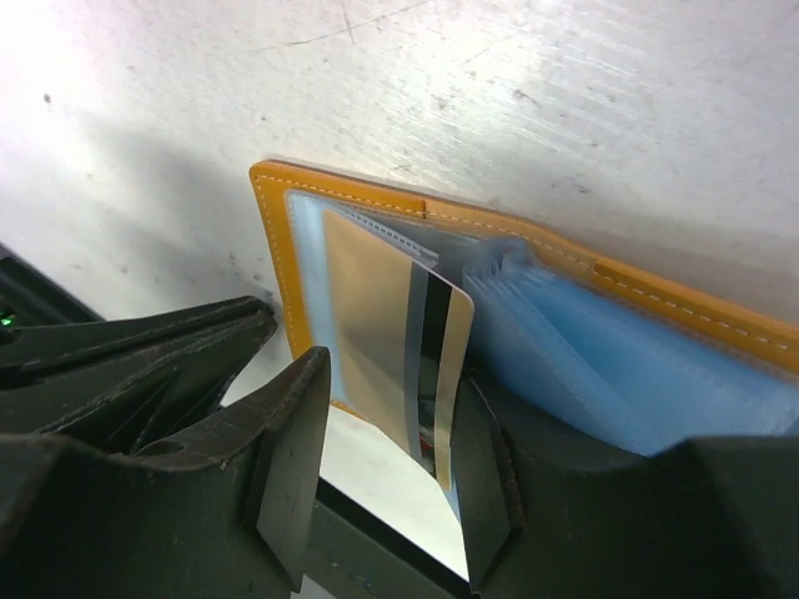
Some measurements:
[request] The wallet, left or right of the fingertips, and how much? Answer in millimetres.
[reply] Right 8 mm.
